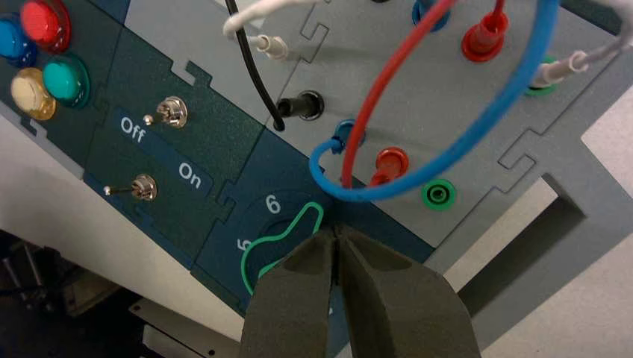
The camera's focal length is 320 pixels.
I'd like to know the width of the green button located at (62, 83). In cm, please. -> 2.2
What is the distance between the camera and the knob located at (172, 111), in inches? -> 6.6
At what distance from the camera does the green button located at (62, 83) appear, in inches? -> 7.3
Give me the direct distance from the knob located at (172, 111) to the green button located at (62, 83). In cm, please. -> 7.9
